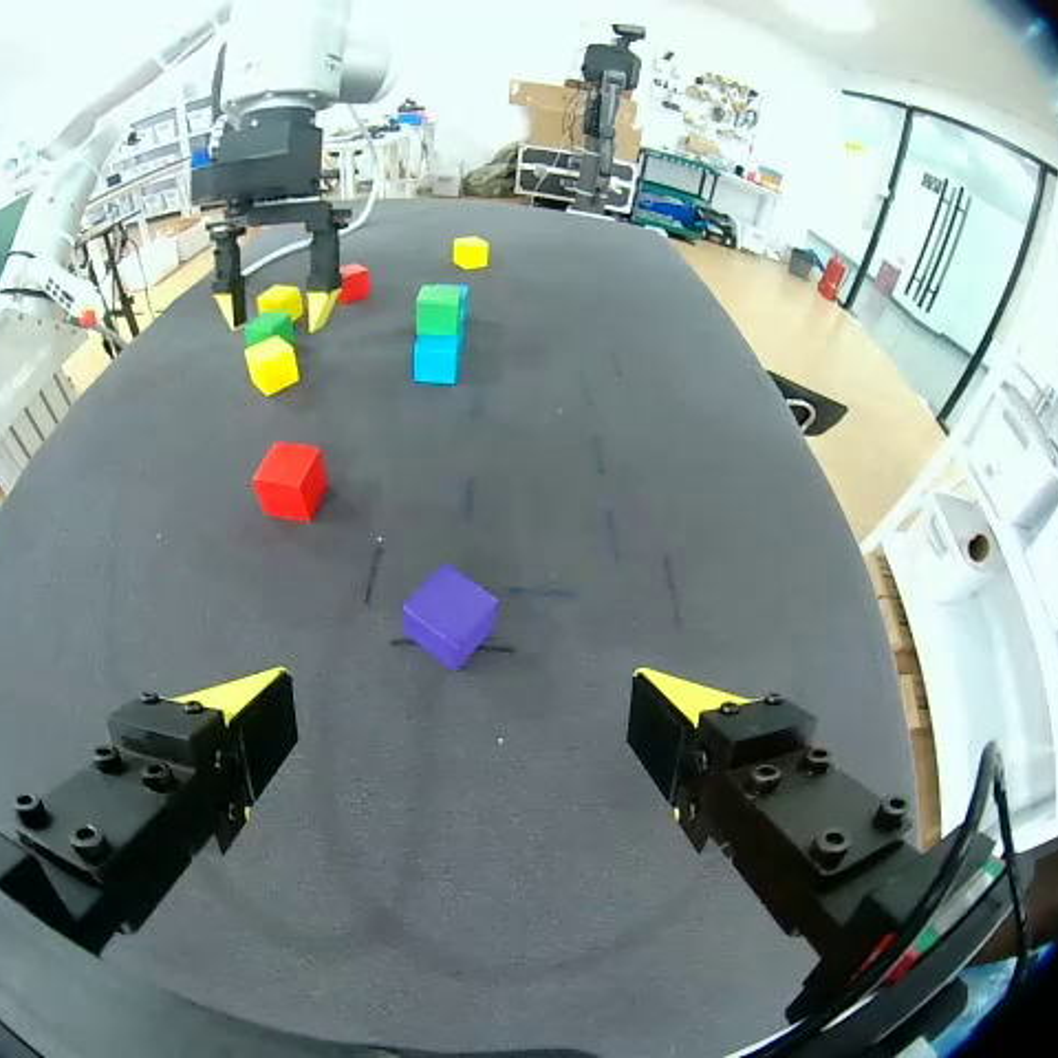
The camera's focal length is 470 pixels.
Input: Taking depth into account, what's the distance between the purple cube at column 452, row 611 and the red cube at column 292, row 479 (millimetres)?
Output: 113 mm
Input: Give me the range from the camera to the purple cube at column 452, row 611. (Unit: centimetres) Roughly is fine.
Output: 19 cm
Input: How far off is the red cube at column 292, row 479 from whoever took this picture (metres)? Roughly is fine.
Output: 0.23 m
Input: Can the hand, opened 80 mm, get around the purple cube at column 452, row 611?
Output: Yes
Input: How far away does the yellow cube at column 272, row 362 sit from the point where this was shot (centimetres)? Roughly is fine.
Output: 31 cm
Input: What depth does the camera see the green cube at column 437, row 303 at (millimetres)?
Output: 302 mm
